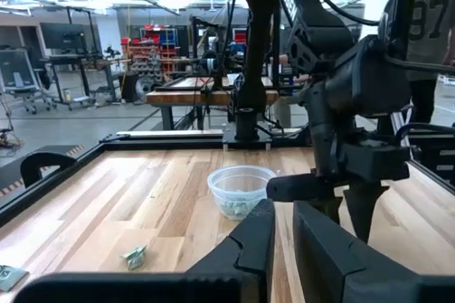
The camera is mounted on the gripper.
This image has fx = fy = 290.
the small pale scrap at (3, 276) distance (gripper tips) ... 382 mm
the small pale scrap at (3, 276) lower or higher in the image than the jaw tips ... lower
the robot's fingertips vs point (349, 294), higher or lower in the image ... higher
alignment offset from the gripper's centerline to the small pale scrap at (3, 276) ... 299 mm left, 172 mm down
